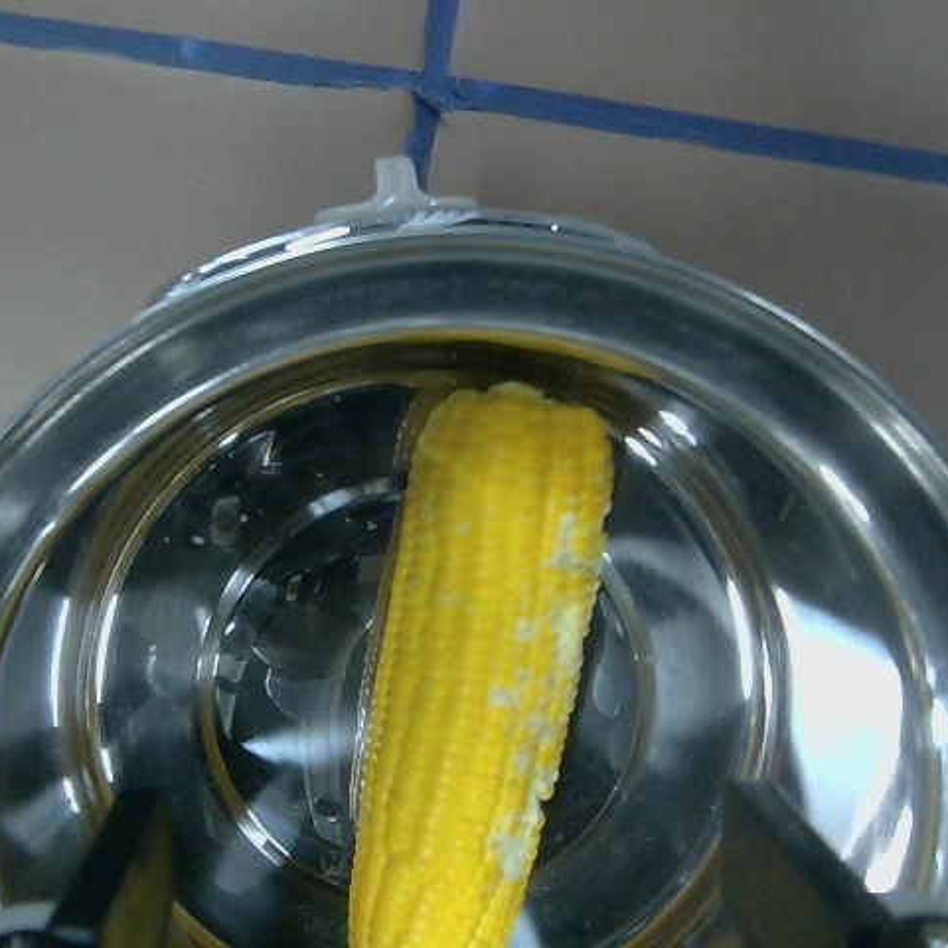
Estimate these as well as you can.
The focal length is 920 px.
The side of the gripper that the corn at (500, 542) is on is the right.
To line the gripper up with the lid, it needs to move 7.6 centimeters left.
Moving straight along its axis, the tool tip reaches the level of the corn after 6.1 centimeters.
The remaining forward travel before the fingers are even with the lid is 9.0 centimeters.
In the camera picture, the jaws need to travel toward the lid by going up.
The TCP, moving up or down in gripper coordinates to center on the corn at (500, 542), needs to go 3.6 centimeters up.
